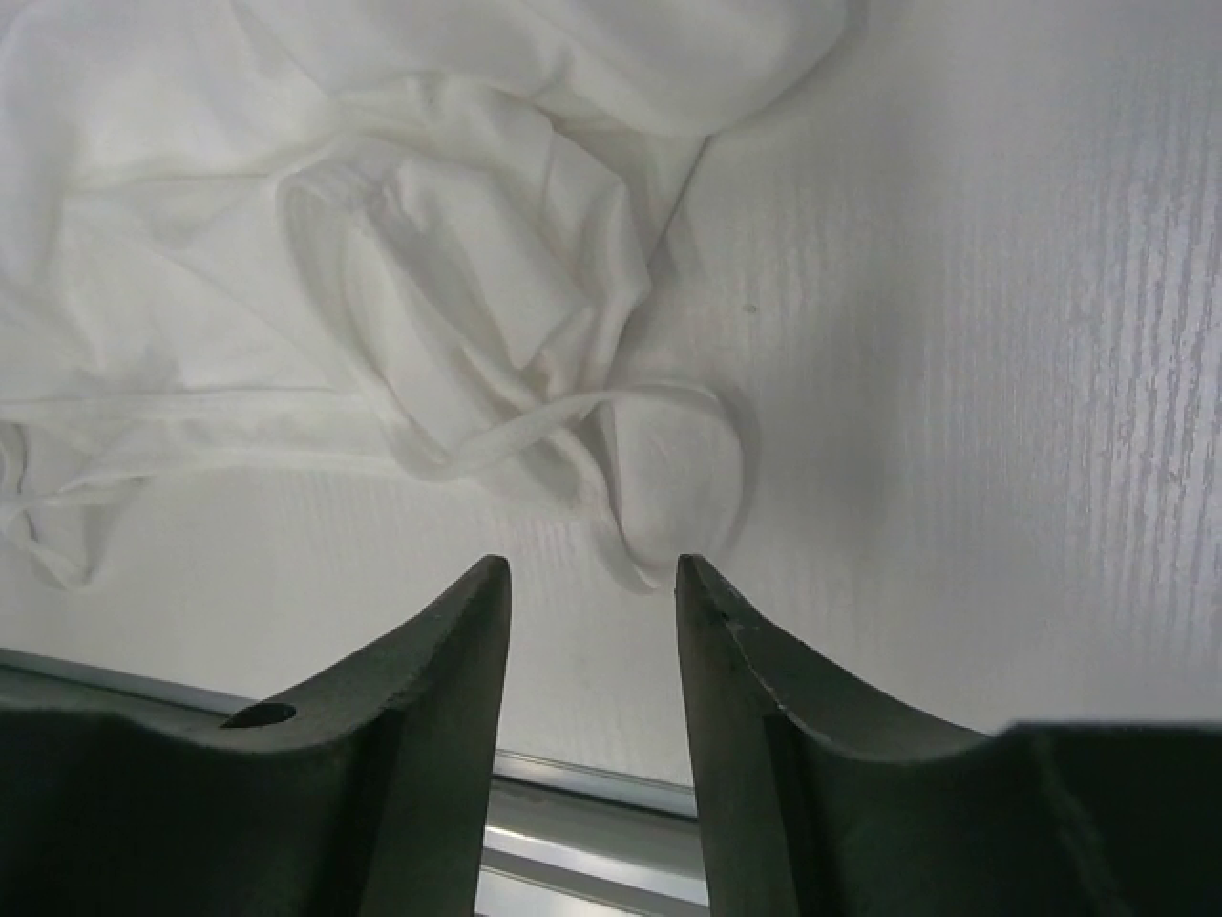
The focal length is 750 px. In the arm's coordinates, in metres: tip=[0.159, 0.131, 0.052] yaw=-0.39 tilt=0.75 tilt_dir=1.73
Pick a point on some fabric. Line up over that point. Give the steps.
Fabric: pixel (340, 237)
Going straight down, the gripper lands at: (670, 506)
Gap right in the image ≈ -0.074 m
Gap up in the image ≈ 0.065 m
Image right, in the arm's axes = (cos(yaw), sin(yaw)) = (cos(-0.39), sin(-0.39)) = (0.925, -0.380)
Image up, in the arm's axes = (-sin(yaw), cos(yaw)) = (0.380, 0.925)
Move = gap right × image right + gap up × image up = -0.074 × (0.925, -0.380) + 0.065 × (0.380, 0.925) = (-0.044, 0.088) m
Goal = tip + move = (0.159, 0.131) + (-0.044, 0.088) = (0.115, 0.219) m
Length of the move = √((-0.044)² + 0.088²) = 0.098 m
Lined up already (within 0.02 m)? 0.098 ≥ 0.02, so no
